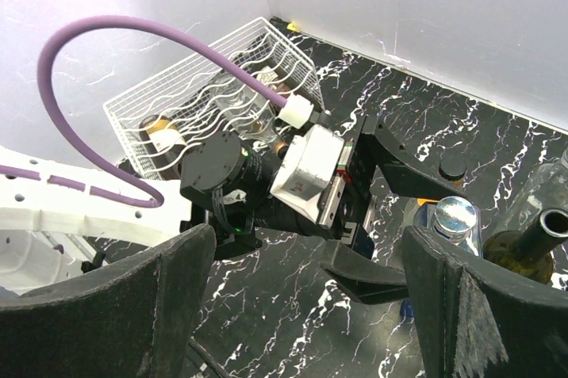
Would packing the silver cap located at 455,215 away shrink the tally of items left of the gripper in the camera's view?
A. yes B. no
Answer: B. no
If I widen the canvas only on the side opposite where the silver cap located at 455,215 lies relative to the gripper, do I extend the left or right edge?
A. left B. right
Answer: A. left
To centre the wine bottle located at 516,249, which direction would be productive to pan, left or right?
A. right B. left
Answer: A. right
